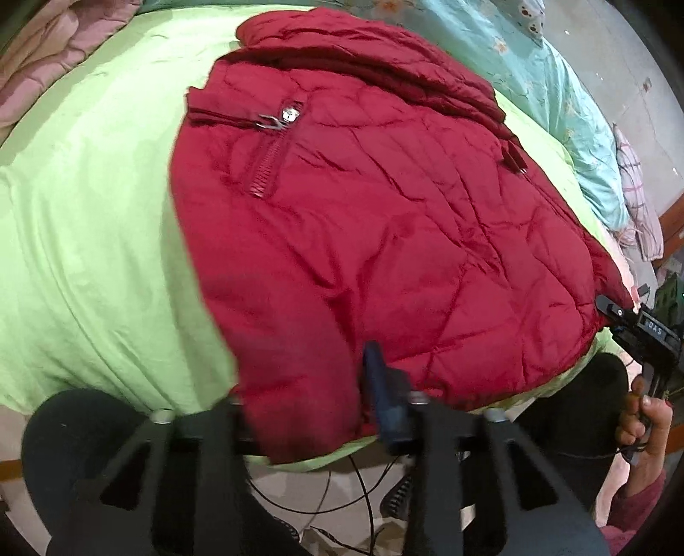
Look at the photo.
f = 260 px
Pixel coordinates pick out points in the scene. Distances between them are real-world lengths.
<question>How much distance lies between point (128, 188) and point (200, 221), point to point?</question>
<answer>4.0 inches</answer>
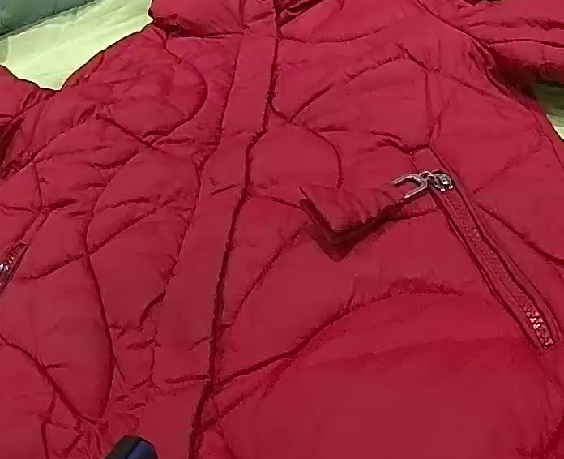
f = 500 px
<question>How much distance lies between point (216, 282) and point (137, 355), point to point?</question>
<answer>2.4 inches</answer>
